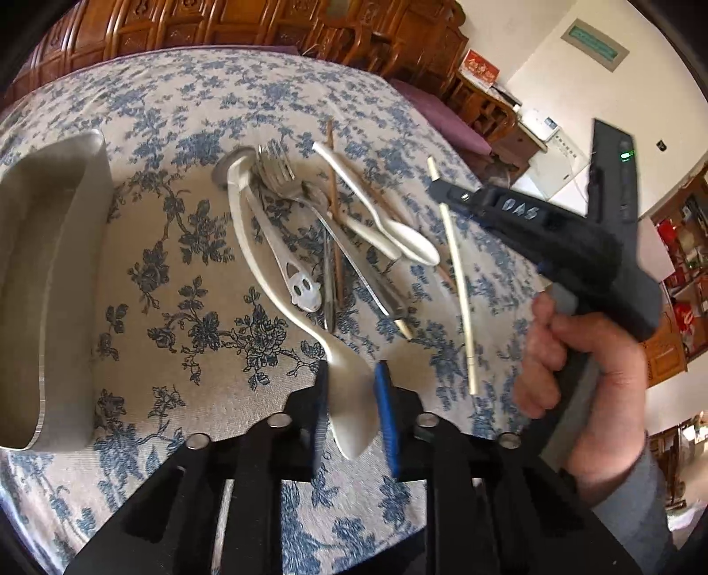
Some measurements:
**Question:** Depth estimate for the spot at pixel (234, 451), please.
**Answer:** 6.8 centimeters.

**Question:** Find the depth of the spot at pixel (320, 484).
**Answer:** 12.7 centimeters.

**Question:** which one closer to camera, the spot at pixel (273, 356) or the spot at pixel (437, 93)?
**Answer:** The spot at pixel (273, 356).

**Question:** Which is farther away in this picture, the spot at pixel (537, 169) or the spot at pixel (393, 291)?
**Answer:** The spot at pixel (537, 169).

